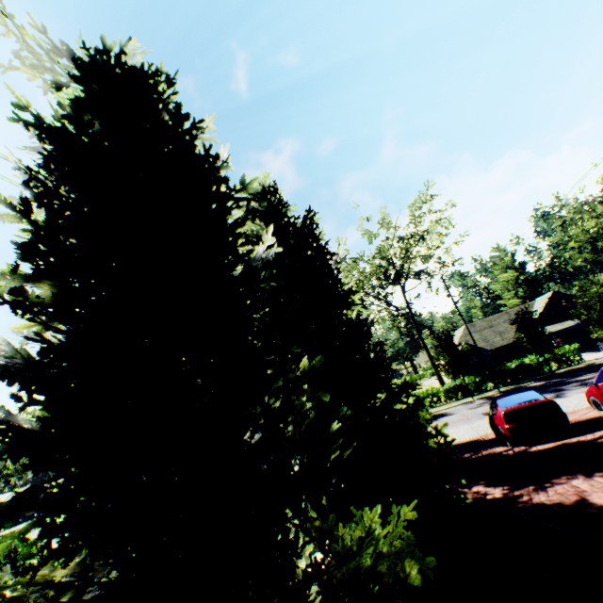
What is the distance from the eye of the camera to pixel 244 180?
3879 mm

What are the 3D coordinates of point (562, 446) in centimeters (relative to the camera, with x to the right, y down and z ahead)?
(736, 408, 852)

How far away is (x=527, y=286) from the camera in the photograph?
222ft

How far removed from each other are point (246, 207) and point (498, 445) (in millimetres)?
12783

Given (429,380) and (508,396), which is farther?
(429,380)

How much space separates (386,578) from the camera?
2.92 meters

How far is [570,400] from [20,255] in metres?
24.3

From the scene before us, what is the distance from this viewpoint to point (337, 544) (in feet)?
11.5

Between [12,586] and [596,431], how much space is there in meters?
12.8

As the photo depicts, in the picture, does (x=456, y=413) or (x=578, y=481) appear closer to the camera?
(x=578, y=481)

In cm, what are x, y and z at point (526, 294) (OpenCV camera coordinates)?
(5003, -157, 6712)

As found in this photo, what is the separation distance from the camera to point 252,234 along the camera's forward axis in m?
8.57

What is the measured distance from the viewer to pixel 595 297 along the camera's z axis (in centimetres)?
1894

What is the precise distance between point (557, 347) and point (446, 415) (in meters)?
12.0

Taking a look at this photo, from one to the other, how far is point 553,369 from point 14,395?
39339mm

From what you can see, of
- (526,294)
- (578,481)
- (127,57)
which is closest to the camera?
(127,57)

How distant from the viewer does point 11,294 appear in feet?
8.26

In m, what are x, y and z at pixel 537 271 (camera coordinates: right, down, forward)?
(52.06, -6.55, 66.50)

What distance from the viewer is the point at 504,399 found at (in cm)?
1113

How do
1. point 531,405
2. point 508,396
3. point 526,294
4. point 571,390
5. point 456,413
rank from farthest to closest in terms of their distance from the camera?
point 526,294 > point 456,413 > point 571,390 > point 508,396 > point 531,405

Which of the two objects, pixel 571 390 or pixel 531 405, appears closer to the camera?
pixel 531 405

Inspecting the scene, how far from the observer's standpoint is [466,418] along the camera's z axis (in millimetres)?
22016

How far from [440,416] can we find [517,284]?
60962 millimetres
